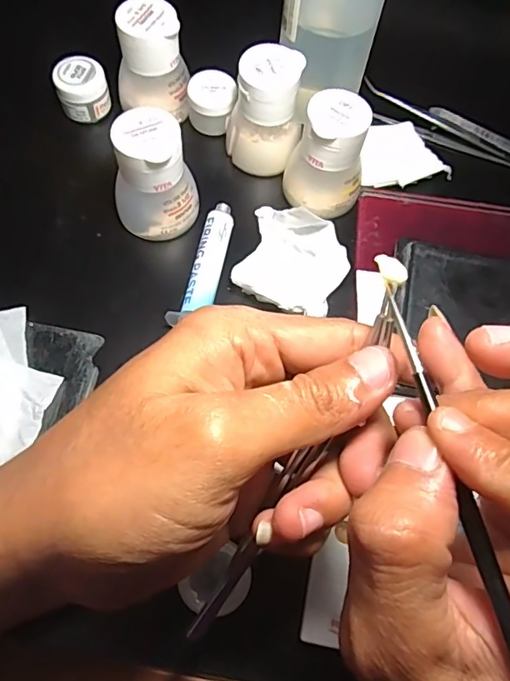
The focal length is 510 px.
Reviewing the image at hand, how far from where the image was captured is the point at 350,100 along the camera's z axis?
29.5 cm

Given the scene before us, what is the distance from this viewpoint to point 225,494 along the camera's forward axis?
0.425 ft

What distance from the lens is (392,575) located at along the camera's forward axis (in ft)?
0.36

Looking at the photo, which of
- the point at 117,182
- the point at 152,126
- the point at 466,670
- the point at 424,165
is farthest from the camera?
the point at 424,165

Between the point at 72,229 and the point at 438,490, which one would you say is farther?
the point at 72,229

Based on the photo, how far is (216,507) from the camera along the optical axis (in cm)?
12.9

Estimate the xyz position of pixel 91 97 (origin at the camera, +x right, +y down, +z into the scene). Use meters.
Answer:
(-0.108, -0.160, 0.342)

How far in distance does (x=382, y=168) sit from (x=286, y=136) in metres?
0.07

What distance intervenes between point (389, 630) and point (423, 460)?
4.0 centimetres

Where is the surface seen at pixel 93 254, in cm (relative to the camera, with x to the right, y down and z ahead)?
(-10.1, -5.4, 32.3)

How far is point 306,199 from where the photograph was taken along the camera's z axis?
33.0cm

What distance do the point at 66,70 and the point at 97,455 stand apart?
0.990 feet

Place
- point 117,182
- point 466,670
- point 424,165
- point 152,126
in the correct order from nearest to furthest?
point 466,670 → point 152,126 → point 117,182 → point 424,165

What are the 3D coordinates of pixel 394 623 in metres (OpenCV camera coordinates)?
(0.032, 0.065, 0.113)

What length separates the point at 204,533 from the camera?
0.13m

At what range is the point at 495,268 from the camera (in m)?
0.29

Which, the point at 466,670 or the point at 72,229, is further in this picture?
the point at 72,229

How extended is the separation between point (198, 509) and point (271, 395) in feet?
0.12

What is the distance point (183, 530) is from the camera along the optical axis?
0.414ft

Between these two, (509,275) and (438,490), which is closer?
(438,490)

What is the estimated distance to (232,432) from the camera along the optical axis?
0.13 m

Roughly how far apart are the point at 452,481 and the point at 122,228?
0.27 meters

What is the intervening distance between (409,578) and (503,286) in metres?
0.22
